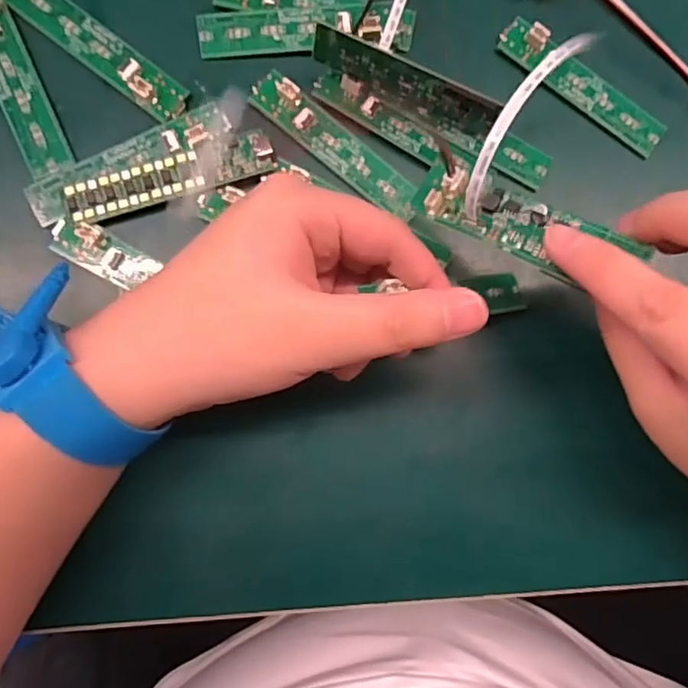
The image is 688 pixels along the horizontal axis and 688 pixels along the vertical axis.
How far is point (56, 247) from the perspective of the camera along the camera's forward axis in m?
0.24

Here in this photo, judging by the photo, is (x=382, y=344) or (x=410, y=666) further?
(x=410, y=666)

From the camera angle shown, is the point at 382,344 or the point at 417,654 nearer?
the point at 382,344

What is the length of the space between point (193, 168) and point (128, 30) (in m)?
0.07

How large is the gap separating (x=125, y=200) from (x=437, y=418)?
0.515 ft

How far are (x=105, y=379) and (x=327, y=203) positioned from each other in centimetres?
8.4

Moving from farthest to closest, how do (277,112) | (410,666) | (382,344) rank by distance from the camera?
1. (410,666)
2. (277,112)
3. (382,344)

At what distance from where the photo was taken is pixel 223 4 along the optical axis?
0.828 feet

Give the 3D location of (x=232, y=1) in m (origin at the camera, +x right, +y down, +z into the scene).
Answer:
(-0.044, -0.142, 0.252)

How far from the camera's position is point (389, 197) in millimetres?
246

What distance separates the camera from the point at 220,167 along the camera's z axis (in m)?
0.24

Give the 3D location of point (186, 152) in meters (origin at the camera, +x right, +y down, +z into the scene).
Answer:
(-0.061, -0.077, 0.244)

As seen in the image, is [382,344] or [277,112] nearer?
[382,344]

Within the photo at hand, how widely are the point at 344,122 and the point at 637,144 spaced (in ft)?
0.43

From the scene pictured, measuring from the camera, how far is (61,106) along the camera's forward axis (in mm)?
252

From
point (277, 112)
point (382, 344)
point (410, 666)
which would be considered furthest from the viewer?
point (410, 666)

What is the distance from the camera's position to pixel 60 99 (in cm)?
25.2

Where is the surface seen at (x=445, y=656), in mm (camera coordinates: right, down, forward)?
(56, 167, 293)

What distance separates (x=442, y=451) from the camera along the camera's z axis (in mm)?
249

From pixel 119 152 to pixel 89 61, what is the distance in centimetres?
3.8

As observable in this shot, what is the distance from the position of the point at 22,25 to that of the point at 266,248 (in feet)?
0.54

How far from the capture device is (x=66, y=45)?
25.2cm

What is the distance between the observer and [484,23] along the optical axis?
25.5 centimetres
